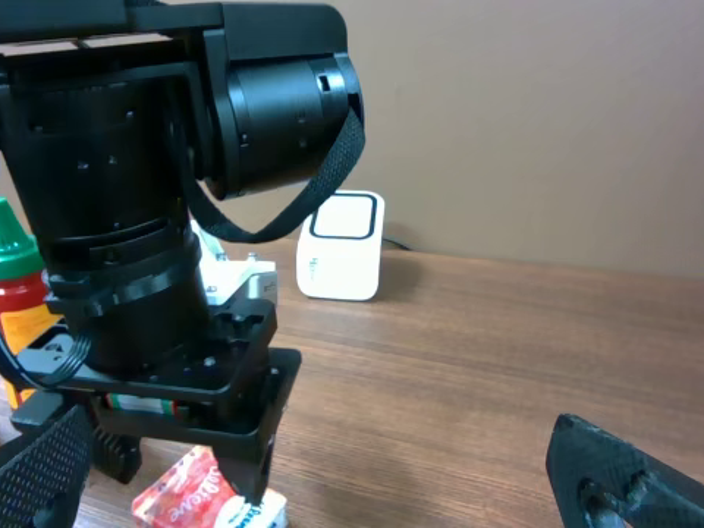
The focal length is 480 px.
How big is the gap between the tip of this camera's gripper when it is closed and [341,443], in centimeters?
26.4

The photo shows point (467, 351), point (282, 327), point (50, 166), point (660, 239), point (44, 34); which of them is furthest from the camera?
point (660, 239)

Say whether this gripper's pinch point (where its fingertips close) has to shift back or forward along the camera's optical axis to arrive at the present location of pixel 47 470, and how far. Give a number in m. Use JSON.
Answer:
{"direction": "back", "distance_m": 0.018}

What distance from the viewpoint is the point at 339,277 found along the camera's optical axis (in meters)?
0.516

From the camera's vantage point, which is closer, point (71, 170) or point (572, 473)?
point (572, 473)

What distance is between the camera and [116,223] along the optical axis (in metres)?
0.153

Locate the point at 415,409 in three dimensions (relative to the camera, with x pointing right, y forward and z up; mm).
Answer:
(49, 374, -114)

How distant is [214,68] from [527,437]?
322mm

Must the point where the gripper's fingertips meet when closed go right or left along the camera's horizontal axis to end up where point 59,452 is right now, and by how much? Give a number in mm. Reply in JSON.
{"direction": "left", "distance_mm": 45}

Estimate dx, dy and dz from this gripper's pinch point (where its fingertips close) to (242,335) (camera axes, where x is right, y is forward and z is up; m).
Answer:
(-0.039, 0.102, 0.005)

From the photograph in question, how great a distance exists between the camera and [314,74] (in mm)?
176

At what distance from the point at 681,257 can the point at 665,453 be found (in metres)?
0.316

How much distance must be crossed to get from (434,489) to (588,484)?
249 millimetres

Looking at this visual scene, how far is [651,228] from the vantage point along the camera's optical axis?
0.566m

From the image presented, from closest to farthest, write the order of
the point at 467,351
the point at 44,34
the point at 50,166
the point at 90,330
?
1. the point at 44,34
2. the point at 50,166
3. the point at 90,330
4. the point at 467,351

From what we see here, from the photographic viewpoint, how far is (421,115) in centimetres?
57.2

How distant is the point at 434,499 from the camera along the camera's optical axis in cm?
30.2

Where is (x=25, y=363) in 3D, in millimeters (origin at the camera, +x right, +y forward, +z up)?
(-132, 182, -40)

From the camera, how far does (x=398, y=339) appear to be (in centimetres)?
46.0

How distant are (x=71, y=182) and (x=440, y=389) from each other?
32.7cm

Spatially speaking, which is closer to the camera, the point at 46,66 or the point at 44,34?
the point at 44,34

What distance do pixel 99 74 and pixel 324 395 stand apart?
301 mm

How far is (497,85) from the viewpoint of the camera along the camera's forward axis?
539 millimetres

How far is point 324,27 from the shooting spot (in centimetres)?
17.8

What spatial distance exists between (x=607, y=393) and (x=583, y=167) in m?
0.273

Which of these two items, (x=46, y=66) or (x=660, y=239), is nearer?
(x=46, y=66)

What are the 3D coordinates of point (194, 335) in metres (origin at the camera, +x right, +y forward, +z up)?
(-0.063, 0.187, -0.029)
